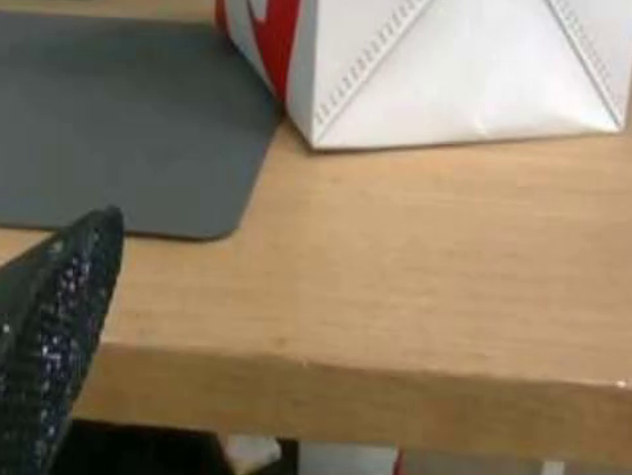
(1) Between the surface at column 463, row 343 and the surface at column 311, row 4, which is further from where the shot was taken? Format: JSON
Solution: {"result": "surface at column 311, row 4"}
(2) distance from camera to the surface at column 64, row 101, in cm? Format: JSON
Solution: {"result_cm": 38.2}
(3) In terms of distance to the camera, which is greater: the surface at column 126, row 3 or the surface at column 488, row 418? Format: JSON
Solution: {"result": "surface at column 126, row 3"}
(4) What's the distance from my viewpoint to the surface at column 332, row 144, in cm? Format: JSON
Solution: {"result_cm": 33.4}
(5) Find the distance between the surface at column 349, row 188 and the camera. Give it in cm. Format: JSON
Solution: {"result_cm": 30.3}
